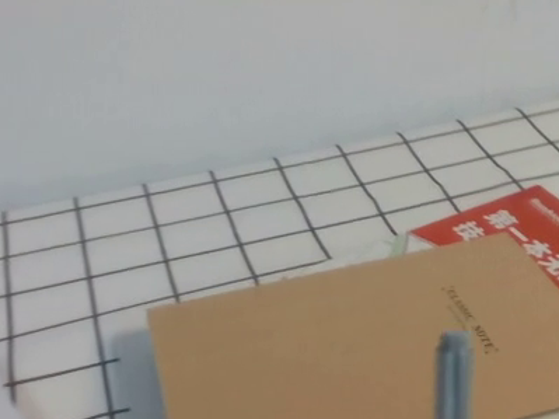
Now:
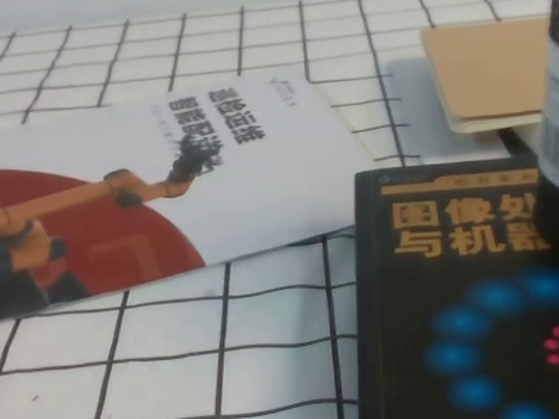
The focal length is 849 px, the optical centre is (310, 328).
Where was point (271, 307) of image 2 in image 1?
out of view
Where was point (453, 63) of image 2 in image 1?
[182, 388]
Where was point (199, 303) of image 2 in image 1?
out of view
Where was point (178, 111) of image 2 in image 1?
out of view
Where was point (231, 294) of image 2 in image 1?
out of view
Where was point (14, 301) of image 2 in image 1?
out of view
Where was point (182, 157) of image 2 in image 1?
out of view
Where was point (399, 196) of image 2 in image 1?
out of view
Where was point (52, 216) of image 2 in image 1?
out of view
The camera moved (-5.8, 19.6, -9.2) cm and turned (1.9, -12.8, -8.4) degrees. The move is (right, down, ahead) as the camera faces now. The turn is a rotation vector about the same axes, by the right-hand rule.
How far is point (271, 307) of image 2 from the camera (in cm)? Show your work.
Same point in image 1: out of view, so can't triangulate
Depth by eye ~ 37.9 cm
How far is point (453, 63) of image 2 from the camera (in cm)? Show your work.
Same point in image 1: (182, 388)
Lens distortion: small
Without the rotation = (182, 388) rotated by (-1.9, 12.8, 8.4) degrees = (363, 410)
Parallax in y = 410 - 63 = 347 px
Pixels from centre = 410 - 328 = 82 px
Depth = (focal length * move down - pixels from centre * move ahead) / parallax = (849 * 19.6 - 82 * (-9.2)) / 347 = (16640.4 - (-754.4)) / 347 = 17394.8 / 347 = 50.1 cm
